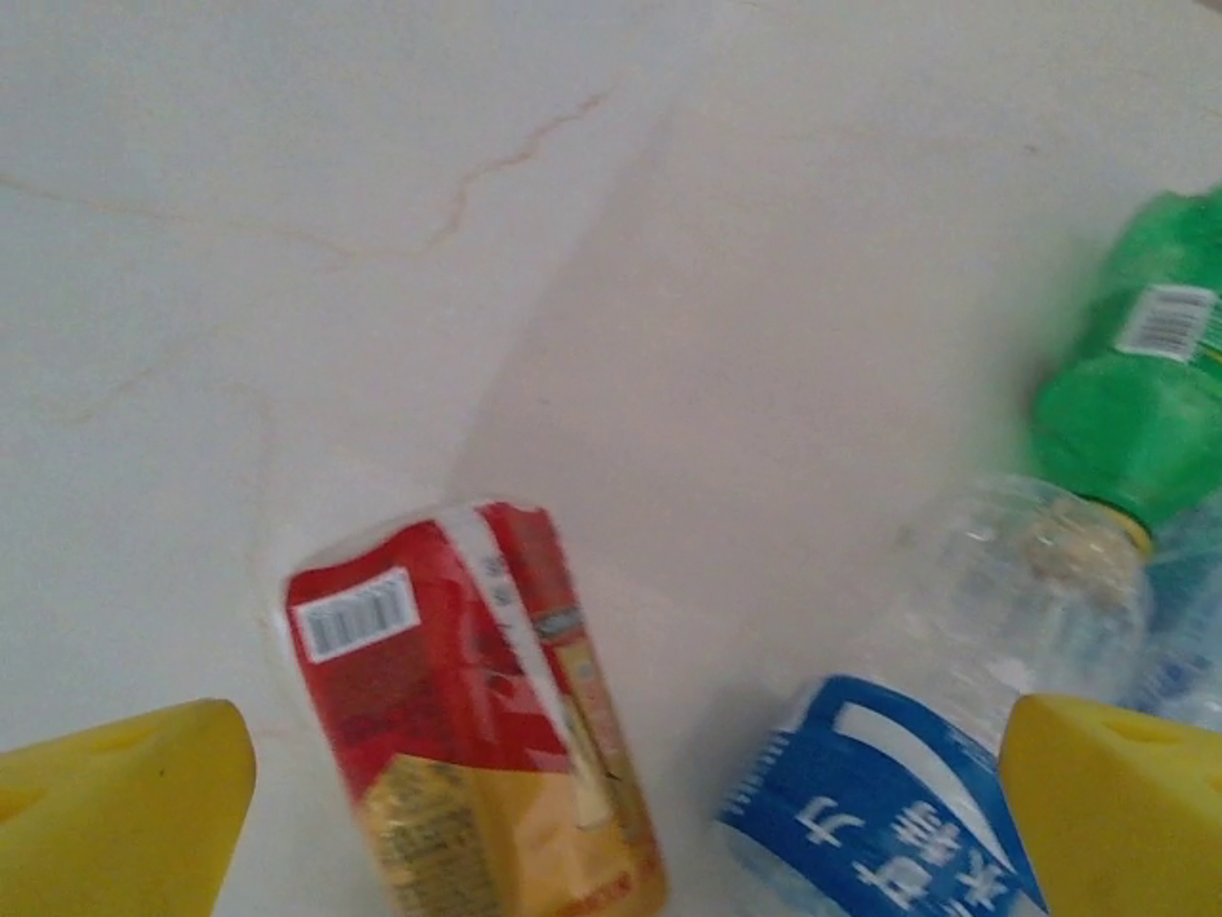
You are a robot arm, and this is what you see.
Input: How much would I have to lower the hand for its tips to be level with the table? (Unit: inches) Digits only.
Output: 4.5
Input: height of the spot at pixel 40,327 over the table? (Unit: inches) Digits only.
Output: 0.0
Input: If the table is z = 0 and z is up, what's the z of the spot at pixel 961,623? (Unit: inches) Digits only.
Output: 2.1
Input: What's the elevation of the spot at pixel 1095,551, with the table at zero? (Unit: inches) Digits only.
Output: 2.3
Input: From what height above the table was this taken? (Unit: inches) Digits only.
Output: 8.4
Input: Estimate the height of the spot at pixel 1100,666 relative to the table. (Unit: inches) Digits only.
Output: 2.2
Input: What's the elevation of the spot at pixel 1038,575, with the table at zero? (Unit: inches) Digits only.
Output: 2.2
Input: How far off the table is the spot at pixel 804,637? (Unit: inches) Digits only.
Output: 0.0
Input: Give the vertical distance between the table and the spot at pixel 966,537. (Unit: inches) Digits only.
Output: 1.9
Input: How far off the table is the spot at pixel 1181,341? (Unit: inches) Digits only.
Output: 2.2
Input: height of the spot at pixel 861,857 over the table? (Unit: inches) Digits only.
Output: 2.3
